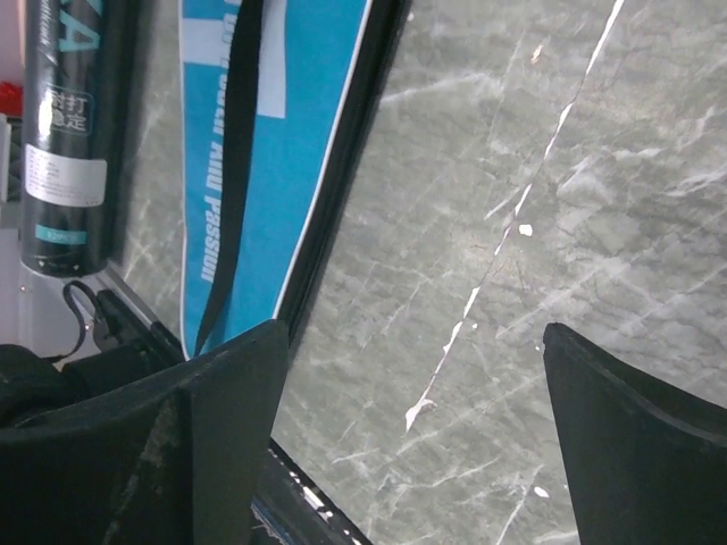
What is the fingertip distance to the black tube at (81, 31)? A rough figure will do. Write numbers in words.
Thirty-nine centimetres
